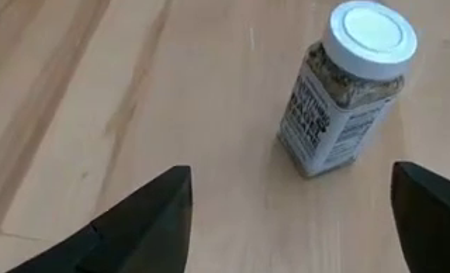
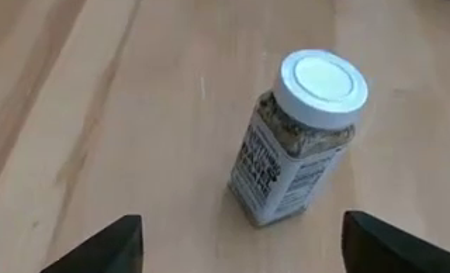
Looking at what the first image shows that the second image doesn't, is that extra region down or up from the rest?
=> down
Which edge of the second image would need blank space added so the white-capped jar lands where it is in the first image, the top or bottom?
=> bottom
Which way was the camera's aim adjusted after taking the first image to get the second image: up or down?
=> up
